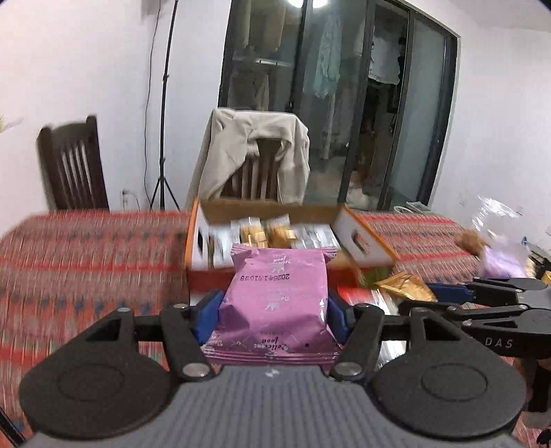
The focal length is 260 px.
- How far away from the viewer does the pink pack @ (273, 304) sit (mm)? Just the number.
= 123
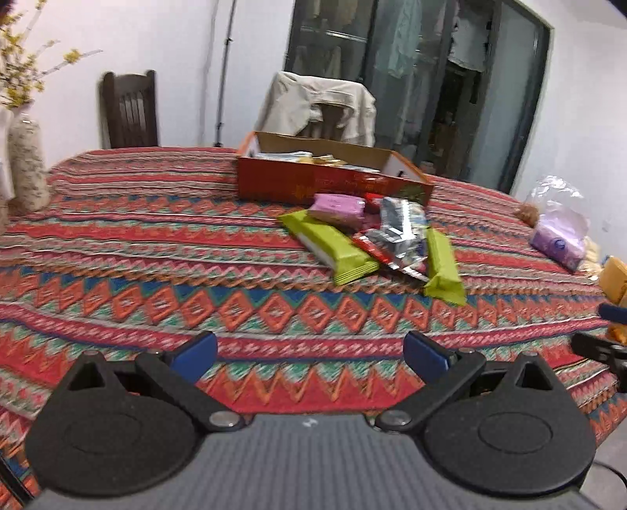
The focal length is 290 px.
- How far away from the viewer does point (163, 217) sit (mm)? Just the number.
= 371
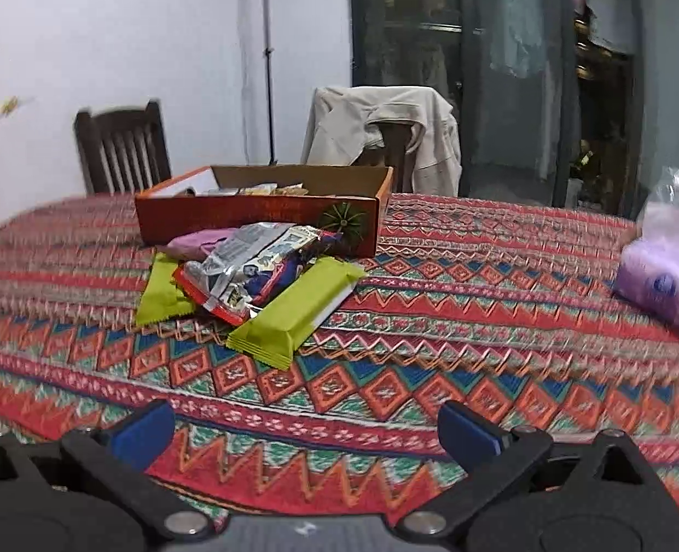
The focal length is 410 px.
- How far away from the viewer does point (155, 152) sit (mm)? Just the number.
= 1252
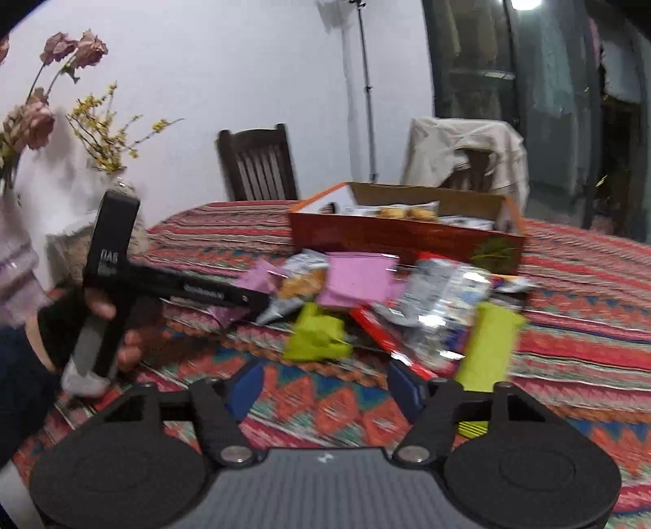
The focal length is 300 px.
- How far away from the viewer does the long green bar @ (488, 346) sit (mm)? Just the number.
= 219
